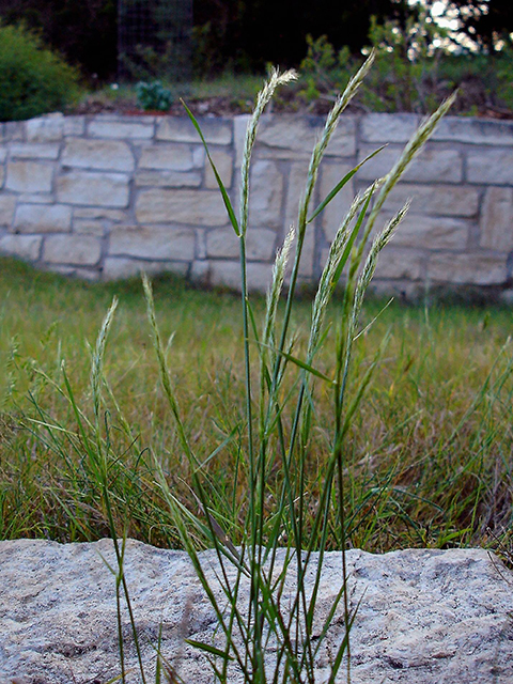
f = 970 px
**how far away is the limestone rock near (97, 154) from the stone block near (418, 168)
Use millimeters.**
approximately 1393 mm

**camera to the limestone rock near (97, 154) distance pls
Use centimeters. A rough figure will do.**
approximately 425 cm

